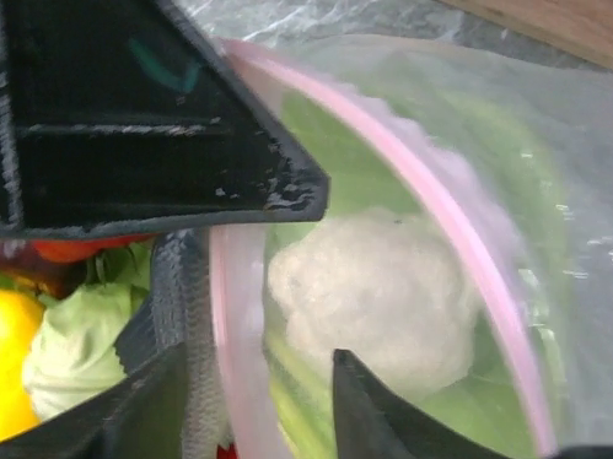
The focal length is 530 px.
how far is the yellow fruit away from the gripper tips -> Distance is 0.248 m.
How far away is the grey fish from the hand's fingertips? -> 0.136 m from the fingertips.
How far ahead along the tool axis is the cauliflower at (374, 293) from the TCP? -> Approximately 0.084 m.
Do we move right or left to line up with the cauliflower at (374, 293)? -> Right, that's it.
